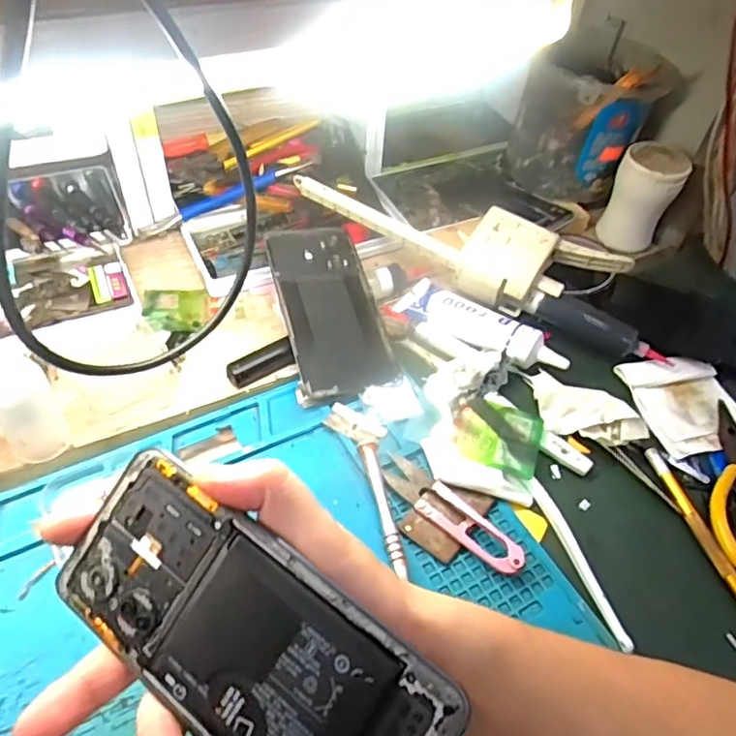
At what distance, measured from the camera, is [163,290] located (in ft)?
1.618

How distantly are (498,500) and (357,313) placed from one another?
172 mm

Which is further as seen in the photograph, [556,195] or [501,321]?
[556,195]

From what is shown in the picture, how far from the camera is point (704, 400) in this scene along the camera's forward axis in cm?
44.6

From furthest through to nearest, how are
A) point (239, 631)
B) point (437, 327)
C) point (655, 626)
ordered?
point (437, 327), point (655, 626), point (239, 631)

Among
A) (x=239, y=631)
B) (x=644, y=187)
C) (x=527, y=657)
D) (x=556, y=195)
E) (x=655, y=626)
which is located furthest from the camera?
(x=556, y=195)

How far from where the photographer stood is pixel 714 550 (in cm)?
37.0

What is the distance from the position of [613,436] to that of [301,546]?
0.263m

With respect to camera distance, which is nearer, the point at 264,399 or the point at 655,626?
the point at 655,626

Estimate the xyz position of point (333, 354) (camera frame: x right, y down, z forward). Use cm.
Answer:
(-2.4, -0.9, 43.8)

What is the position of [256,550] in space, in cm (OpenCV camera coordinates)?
(-4.2, 6.8, 22.9)

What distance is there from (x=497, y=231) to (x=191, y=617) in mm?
361

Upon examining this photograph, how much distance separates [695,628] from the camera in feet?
1.128

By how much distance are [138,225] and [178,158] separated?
3.68 inches

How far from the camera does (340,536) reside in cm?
23.8

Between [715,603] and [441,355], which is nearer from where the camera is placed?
[715,603]

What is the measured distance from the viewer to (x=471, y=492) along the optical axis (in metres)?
0.384

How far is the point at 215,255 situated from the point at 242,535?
339mm

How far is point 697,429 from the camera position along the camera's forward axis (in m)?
0.426

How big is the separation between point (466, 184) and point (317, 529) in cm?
45.0

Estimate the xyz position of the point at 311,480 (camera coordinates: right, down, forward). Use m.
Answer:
(-0.036, 0.072, 0.392)

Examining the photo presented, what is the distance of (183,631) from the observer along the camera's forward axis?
23.0cm

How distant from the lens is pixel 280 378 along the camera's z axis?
1.439ft
